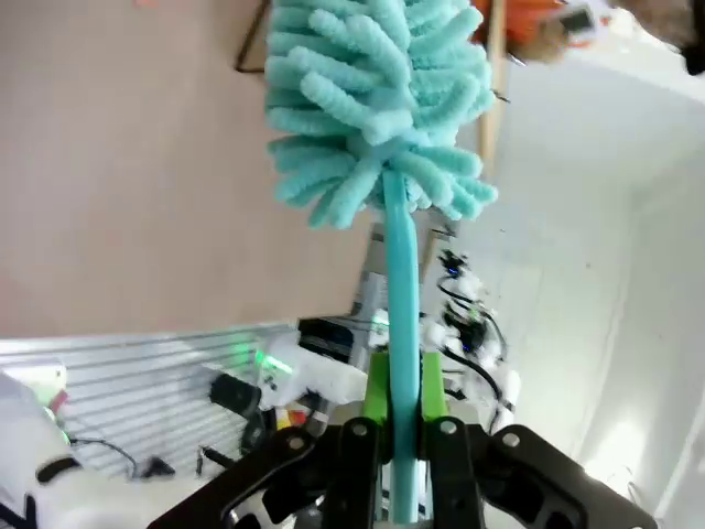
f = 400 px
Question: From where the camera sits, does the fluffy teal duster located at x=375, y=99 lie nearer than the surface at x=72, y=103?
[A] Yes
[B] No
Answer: [A] Yes

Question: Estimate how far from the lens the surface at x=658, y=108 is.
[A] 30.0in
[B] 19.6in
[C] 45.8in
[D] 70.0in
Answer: [D] 70.0in

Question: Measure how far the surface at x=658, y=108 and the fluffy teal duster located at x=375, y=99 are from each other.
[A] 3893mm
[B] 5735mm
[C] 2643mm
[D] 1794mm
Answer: [C] 2643mm

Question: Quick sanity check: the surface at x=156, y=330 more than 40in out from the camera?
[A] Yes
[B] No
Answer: [B] No

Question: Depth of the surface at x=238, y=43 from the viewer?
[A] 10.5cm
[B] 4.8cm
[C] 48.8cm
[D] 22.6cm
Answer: [C] 48.8cm

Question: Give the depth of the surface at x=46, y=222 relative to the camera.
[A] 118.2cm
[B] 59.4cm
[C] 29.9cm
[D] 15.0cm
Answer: [C] 29.9cm

